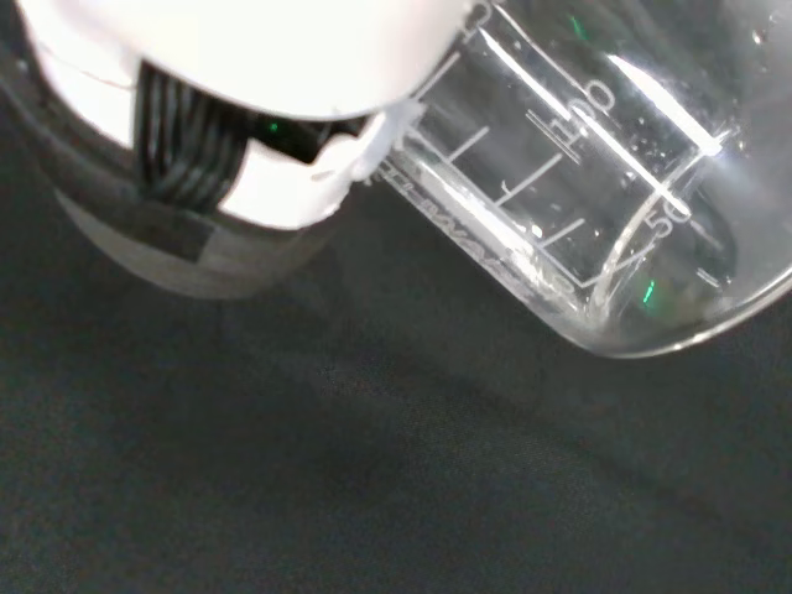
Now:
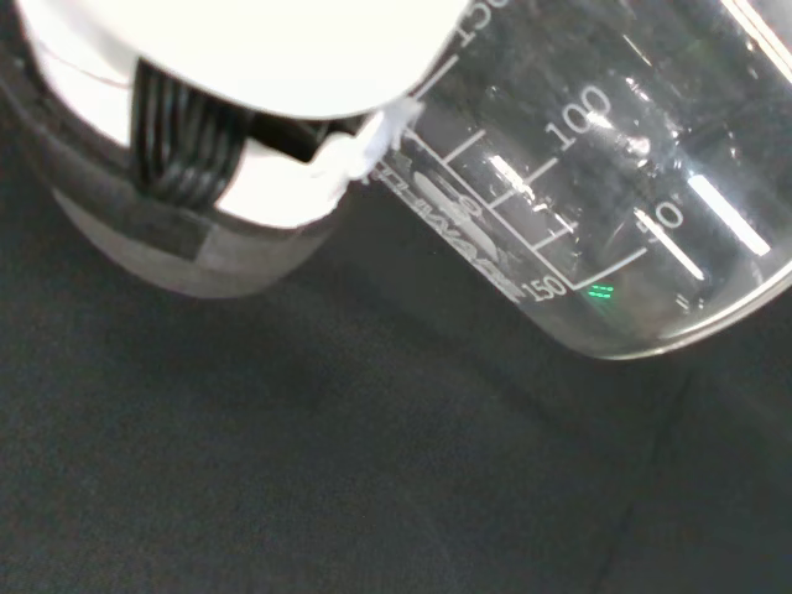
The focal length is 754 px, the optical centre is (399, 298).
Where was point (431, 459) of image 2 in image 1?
[517, 552]
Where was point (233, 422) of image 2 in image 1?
[267, 523]
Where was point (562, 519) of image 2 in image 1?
out of view
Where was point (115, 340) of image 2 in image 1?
[124, 438]
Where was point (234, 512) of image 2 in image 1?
out of view
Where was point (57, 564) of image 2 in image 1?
out of view
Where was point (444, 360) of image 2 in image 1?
[514, 429]
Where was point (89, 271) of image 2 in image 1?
[91, 363]
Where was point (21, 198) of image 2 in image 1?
[15, 292]
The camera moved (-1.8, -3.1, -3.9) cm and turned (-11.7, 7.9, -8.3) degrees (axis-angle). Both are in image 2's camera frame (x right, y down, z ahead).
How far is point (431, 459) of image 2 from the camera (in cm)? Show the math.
Same point in image 1: (517, 552)
Lens distortion: small
With the camera's turn undone = (517, 552) rotated by (11.7, -7.9, 8.3) degrees = (384, 394)
Shift in y = 394 - 459 = -65 px
Pixels from centre = 394 - 298 = 96 px
Depth = (focal length * move down - pixels from centre * move ahead) / shift = (754 * (-3.1) - 96 * (-3.9)) / (-65) = (-2337.4 - (-374.4)) / (-65) = -1963 / (-65) = 30.2 cm
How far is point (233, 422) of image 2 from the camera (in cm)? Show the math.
Same point in image 1: (267, 523)
Lens distortion: small
With the camera's turn undone = (267, 523) rotated by (11.7, -7.9, 8.3) degrees = (143, 340)
Shift in x = 143 - 233 = -90 px
Pixels from centre = 143 - 399 = -256 px
Depth = (focal length * move right - pixels from centre * move ahead) / shift = (754 * (-1.8) - (-256) * (-3.9)) / (-90) = (-1357.2 - 998.4) / (-90) = -2355.6 / (-90) = 26.2 cm
